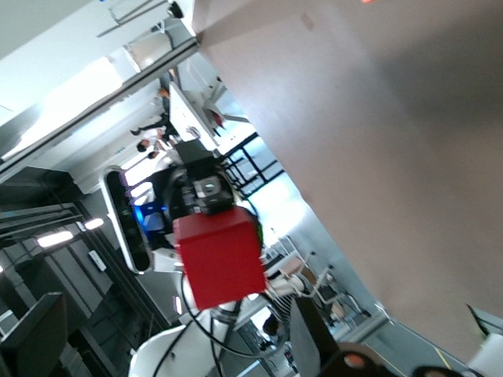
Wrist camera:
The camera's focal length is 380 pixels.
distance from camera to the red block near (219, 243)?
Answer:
I'd say 28.3 centimetres.
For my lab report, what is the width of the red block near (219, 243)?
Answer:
That'd be about 5.8 centimetres.
